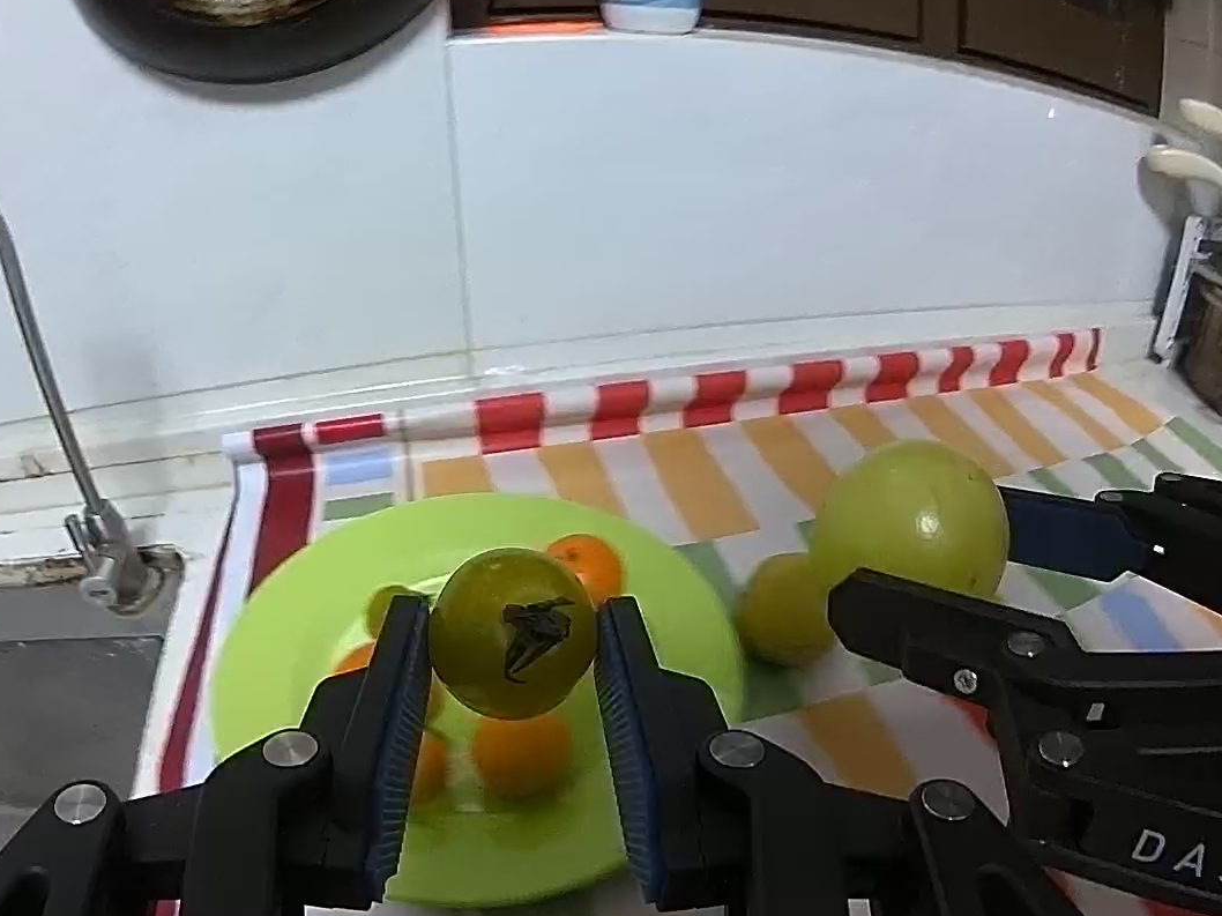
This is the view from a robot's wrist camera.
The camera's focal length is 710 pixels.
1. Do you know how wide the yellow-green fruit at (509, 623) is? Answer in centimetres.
The yellow-green fruit at (509, 623): about 2.7 centimetres.
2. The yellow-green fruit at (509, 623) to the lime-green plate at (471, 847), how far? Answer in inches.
My estimate is 6.2 inches.
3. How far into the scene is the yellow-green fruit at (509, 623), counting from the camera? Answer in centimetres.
Depth: 10.9 centimetres.
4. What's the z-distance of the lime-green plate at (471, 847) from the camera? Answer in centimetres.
It's about 21.7 centimetres away.
